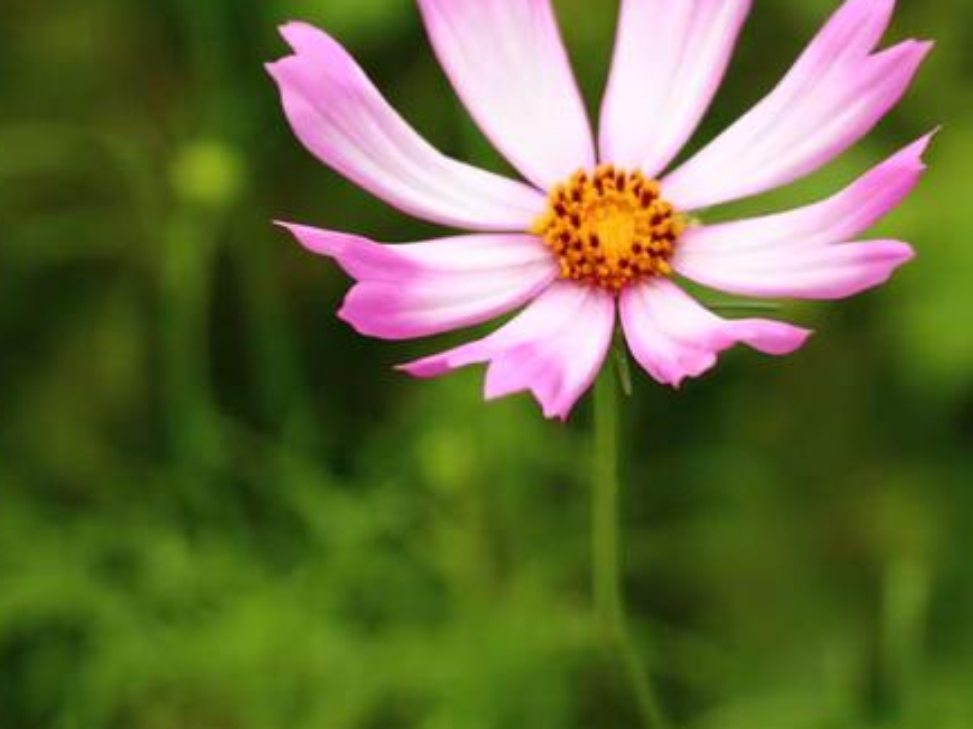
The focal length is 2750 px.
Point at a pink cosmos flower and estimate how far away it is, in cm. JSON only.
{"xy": [619, 178], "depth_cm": 29.7}
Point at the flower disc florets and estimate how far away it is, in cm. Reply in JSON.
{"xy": [608, 227], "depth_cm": 28.2}
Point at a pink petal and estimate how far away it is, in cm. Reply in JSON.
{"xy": [678, 19], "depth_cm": 29.3}
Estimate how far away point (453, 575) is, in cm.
39.5
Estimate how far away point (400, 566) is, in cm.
39.2
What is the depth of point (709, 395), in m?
0.44
